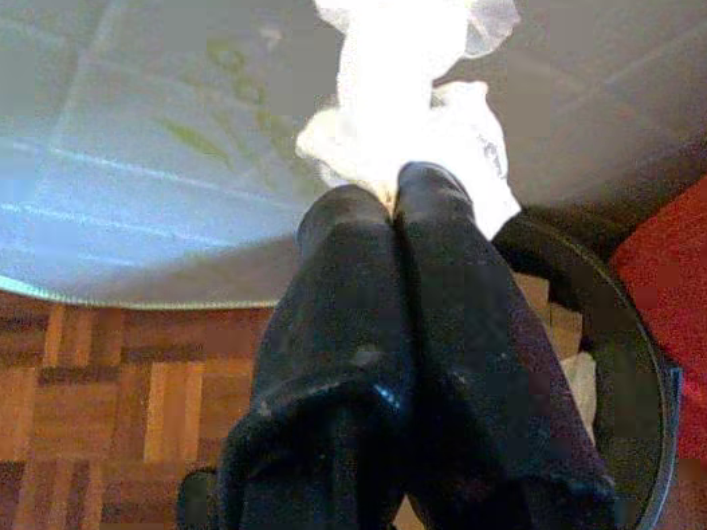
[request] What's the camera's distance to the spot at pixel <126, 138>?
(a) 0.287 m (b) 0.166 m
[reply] a
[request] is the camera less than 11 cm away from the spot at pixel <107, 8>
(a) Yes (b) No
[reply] b
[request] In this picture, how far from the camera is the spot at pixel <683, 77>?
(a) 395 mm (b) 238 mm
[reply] b
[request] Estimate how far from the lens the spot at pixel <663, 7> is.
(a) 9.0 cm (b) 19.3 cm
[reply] b
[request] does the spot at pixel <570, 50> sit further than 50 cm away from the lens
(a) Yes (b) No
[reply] b
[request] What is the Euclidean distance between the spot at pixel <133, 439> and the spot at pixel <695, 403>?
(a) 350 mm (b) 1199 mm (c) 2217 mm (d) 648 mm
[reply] d
